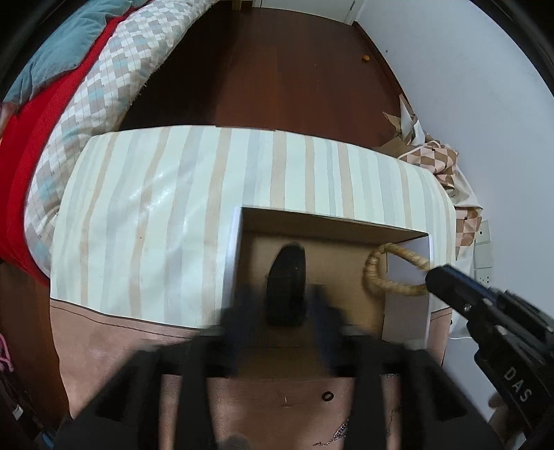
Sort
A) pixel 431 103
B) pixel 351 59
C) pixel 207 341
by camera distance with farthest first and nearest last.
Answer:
pixel 351 59
pixel 431 103
pixel 207 341

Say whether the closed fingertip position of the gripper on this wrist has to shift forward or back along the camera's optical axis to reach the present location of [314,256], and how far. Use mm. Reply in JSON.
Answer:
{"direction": "forward", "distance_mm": 84}

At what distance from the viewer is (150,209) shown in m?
0.196

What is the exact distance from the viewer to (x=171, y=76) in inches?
28.66

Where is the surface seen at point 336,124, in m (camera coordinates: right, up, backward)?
(0.251, 0.487, -0.817)

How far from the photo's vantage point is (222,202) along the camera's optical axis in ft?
0.691

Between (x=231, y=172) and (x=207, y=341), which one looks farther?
(x=231, y=172)

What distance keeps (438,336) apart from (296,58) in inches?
52.47

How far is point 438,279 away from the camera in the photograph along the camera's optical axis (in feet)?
0.335

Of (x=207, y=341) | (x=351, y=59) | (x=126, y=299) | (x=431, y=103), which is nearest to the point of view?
(x=207, y=341)

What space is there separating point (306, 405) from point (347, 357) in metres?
0.183

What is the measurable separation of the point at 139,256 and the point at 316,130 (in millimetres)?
811

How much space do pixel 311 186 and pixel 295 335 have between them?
0.162 m

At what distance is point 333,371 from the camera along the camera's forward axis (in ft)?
0.229

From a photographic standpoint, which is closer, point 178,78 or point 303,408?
point 303,408

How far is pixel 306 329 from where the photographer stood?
200 millimetres

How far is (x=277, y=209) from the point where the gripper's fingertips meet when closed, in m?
0.055

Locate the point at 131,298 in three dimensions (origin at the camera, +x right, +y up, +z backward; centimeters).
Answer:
(-15.2, -6.5, -17.5)

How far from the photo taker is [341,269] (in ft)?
0.712

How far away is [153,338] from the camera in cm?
17.1

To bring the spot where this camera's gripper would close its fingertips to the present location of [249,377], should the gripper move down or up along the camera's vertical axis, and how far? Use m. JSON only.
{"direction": "down", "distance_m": 0.111}

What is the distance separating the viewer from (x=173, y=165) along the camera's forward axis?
0.685 ft

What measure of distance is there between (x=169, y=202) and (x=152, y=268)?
7.0cm

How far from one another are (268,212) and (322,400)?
21.7 cm

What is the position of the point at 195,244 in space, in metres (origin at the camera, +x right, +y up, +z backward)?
(-0.082, -0.009, -0.198)

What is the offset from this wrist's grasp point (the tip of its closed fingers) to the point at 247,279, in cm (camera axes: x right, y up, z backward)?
(-3.0, -0.8, -7.0)

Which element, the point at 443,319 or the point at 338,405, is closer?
the point at 338,405
